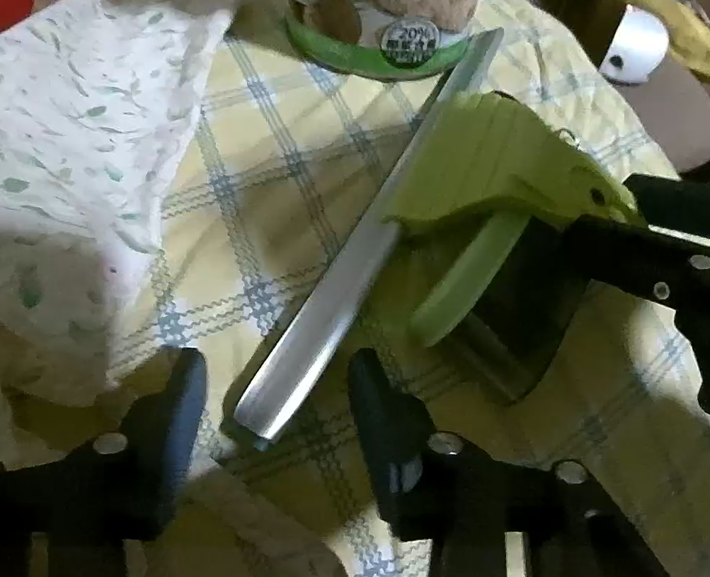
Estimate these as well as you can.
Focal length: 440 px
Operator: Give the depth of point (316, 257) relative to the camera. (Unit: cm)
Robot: 14.6 cm
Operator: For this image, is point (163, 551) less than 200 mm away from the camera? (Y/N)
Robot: Y
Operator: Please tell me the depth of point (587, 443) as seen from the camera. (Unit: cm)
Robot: 13.3 cm
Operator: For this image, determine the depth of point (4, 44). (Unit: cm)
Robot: 10.3 cm
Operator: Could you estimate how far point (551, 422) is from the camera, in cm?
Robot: 13.5 cm
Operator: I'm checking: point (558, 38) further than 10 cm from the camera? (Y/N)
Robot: Y
